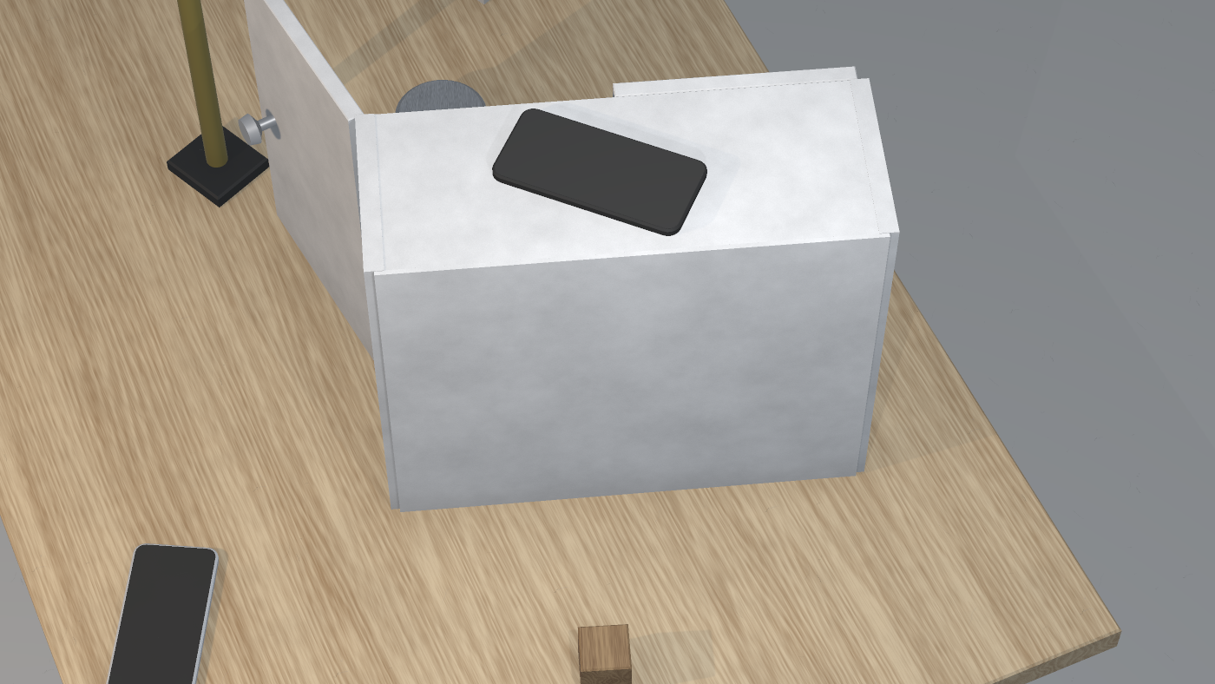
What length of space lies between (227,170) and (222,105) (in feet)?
0.303

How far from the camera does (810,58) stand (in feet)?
11.327

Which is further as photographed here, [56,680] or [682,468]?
[56,680]

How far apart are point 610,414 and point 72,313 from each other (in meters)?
0.527

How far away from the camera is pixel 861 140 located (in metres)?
2.113

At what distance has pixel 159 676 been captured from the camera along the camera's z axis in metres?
2.209

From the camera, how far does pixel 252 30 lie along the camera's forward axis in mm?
2274

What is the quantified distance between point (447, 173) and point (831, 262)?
11.84 inches

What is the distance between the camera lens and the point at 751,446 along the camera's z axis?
227.8 centimetres

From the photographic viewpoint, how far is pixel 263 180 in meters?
2.515

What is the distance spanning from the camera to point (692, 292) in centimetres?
209.2

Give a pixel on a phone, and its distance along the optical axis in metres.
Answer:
[600, 172], 2.083 metres

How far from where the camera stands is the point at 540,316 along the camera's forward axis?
2.099m

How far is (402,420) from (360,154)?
229 millimetres

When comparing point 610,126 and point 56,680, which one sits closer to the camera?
point 610,126

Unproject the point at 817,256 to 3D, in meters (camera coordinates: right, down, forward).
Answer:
(0.158, -0.065, 2.070)

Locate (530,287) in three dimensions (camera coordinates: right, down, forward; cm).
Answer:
(-5.8, -4.1, 206.8)

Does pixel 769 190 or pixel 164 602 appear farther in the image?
pixel 164 602
